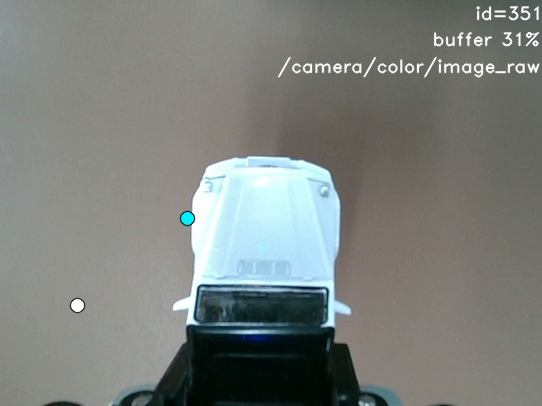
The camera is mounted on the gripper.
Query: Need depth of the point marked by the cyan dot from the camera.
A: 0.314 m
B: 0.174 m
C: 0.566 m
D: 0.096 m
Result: A
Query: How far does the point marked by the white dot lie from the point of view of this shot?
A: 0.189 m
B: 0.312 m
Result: B
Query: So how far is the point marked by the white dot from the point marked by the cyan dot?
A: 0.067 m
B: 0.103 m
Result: B
